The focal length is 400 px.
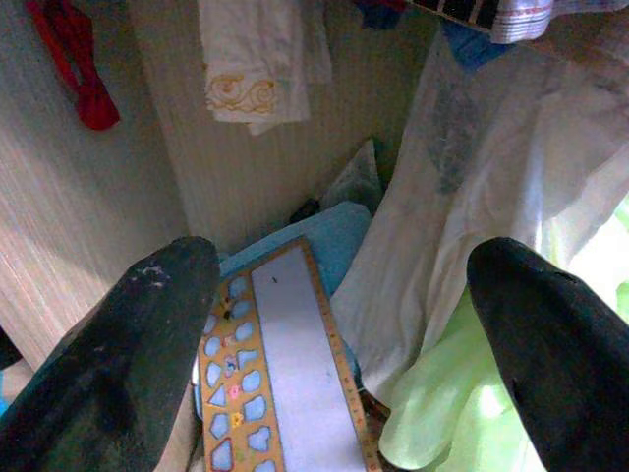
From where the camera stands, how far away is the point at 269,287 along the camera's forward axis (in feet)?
1.972

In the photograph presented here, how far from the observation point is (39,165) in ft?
0.998

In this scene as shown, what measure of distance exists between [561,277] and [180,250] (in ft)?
0.245

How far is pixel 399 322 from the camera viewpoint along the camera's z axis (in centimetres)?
45.3

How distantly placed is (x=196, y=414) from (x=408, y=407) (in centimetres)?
32.8

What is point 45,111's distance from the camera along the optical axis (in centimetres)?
31.0

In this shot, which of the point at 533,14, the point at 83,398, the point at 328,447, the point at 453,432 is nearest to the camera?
the point at 83,398

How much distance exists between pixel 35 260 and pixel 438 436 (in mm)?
350

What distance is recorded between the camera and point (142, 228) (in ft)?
1.589

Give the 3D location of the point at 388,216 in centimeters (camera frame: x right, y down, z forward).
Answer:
(8.7, -2.2, 49.3)

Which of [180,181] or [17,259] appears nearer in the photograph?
[17,259]

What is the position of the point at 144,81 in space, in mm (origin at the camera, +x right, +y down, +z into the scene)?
(-220, -196, 507)

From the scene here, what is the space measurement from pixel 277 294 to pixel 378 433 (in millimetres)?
239

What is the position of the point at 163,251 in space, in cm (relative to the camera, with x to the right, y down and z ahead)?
(-3.2, 0.3, 8.4)

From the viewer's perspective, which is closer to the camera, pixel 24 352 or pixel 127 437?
pixel 127 437

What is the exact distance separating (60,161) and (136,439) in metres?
0.337

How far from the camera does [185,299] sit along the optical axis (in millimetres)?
76

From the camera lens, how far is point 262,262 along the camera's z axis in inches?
24.94

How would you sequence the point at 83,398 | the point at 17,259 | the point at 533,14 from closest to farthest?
the point at 83,398 < the point at 533,14 < the point at 17,259

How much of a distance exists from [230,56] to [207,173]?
0.299 metres

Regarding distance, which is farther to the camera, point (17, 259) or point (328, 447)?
point (328, 447)

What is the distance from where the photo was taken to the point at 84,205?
359mm

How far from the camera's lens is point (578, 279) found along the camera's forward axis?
0.073 metres
